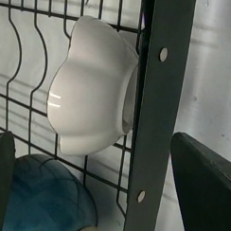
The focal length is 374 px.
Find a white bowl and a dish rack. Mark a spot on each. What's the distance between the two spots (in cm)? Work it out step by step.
White bowl: at (88, 90), depth ≈ 23.4 cm
Dish rack: at (164, 52), depth ≈ 21.8 cm
Difference in the image plane ≈ 5.0 cm
Depth difference = 23.4 - 21.8 = 1.6 cm
Total distance = √(difference in the image plane² + depth difference²) = √(5.0² + 1.6²) = 5.2 cm
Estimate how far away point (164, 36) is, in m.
0.21
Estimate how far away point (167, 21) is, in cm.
21.3
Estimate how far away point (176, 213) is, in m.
0.30
